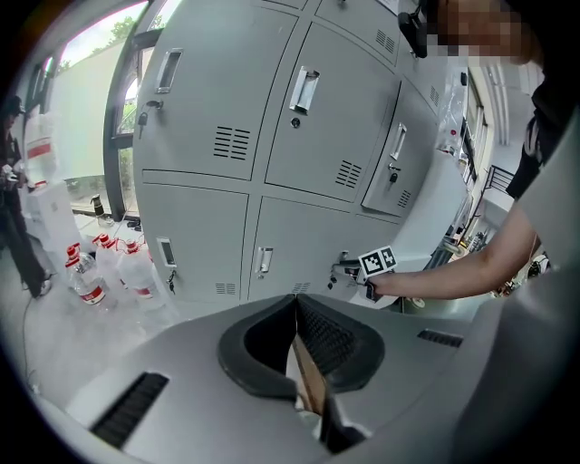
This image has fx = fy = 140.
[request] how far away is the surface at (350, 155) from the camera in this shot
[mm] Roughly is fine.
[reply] 309 mm.
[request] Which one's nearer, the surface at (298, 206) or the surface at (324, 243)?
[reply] The surface at (298, 206).
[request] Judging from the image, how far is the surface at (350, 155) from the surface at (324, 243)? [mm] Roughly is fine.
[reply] 273 mm.
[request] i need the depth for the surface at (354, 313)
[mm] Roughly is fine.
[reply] 71 mm.
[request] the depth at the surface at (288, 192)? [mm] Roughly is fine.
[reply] 322 mm.
